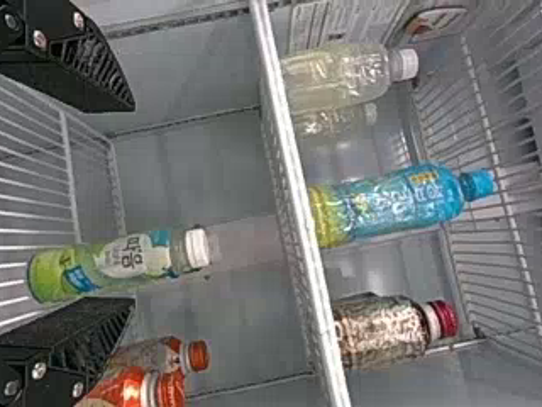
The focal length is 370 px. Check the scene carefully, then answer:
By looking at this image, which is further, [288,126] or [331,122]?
[331,122]

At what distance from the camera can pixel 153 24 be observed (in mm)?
368

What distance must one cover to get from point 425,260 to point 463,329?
129mm

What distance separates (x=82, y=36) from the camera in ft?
0.45

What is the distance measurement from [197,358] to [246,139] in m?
0.38

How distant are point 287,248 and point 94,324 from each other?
50.3cm

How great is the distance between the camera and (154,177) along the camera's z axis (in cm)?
67.4

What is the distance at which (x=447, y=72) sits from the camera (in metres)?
0.56

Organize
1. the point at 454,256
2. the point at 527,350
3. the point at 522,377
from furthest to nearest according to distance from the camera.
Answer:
the point at 454,256
the point at 527,350
the point at 522,377

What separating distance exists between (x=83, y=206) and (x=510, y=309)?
0.71 meters

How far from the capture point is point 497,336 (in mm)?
598

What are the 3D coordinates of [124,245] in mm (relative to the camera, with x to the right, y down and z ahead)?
(-150, 42, 372)

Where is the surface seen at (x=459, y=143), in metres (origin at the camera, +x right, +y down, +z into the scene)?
(0.290, -0.093, 0.568)

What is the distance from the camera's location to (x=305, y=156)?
68.6 cm

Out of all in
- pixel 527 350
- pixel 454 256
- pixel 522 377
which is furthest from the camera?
pixel 454 256

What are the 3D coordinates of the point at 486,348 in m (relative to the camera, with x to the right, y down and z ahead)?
(0.337, 0.227, 0.578)

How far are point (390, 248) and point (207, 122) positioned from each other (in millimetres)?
405

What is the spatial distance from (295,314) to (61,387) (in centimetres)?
56.5

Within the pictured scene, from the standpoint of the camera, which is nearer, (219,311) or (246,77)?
(246,77)

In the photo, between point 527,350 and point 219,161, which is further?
point 219,161

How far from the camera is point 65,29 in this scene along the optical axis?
128 millimetres

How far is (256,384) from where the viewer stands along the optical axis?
0.64m

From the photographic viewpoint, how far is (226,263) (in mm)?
640
